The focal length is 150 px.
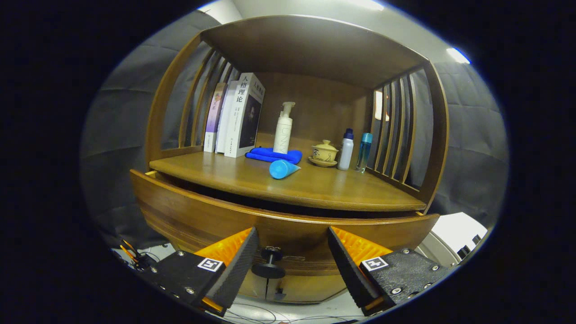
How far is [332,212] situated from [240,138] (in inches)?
12.01

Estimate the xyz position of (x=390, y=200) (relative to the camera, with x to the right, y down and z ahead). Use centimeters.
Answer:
(16.4, 6.2, 20.0)

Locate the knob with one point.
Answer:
(268, 262)

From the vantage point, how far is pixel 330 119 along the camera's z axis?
0.500 m

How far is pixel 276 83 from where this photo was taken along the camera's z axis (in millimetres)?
464

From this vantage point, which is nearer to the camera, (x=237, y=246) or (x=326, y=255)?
(x=237, y=246)

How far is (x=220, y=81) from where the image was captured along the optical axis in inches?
13.50

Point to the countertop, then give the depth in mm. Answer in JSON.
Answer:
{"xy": [315, 186], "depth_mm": 233}

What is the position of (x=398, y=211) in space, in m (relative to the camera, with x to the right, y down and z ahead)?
(0.174, 0.082, 0.183)

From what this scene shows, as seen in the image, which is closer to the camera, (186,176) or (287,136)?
(186,176)

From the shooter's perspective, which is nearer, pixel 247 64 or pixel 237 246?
pixel 237 246

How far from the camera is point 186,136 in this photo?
29.6 cm

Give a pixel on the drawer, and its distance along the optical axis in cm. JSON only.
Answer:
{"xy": [216, 216], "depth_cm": 13.0}

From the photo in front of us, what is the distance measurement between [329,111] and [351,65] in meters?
0.219

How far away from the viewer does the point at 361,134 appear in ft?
1.669

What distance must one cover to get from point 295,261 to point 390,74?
0.559 metres

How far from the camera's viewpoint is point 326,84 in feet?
1.515

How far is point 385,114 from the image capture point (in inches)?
14.80

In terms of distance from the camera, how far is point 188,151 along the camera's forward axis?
1.031 feet

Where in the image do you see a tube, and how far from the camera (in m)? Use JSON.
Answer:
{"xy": [282, 168], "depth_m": 0.237}

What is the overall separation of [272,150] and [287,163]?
221 mm
